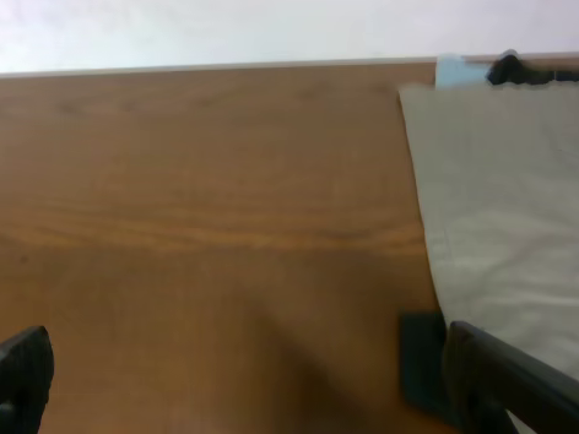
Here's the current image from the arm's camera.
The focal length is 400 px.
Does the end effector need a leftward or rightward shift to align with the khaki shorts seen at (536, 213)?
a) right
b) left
a
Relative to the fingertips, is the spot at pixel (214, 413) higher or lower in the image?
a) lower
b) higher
a
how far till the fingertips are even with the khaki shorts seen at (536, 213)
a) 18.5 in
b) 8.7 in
b
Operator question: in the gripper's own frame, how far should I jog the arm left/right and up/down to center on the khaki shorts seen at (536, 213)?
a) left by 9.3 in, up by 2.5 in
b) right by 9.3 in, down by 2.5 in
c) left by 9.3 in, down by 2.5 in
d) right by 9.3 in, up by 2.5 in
b
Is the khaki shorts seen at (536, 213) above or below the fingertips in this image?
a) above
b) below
a
